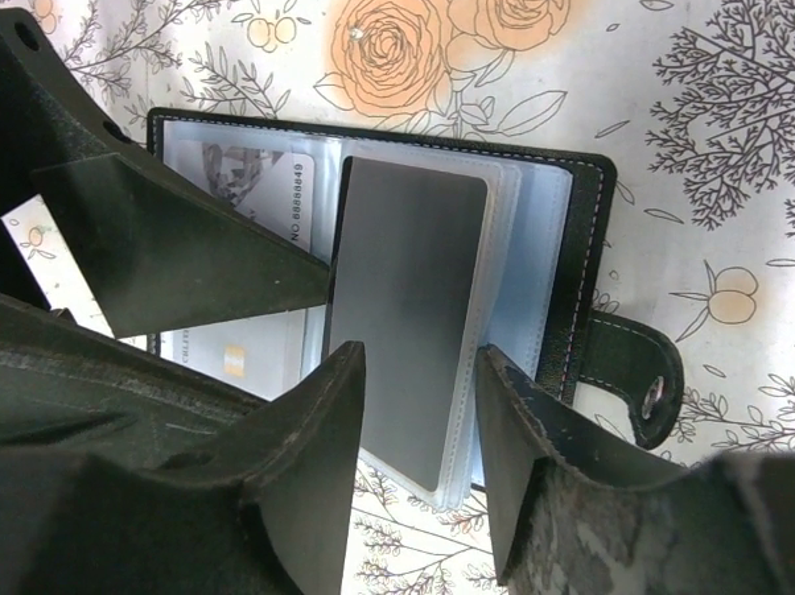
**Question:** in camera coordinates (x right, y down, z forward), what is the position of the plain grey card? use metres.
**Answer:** (-0.003, -0.021, 0.159)

